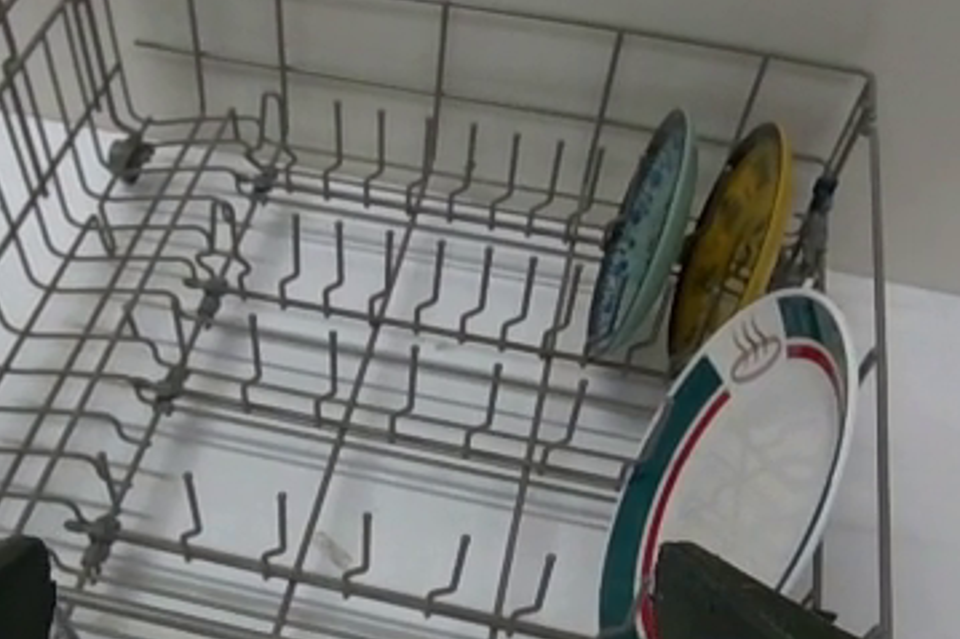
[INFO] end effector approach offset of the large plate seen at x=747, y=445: 24.0cm.
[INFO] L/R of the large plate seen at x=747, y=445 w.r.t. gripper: Right.
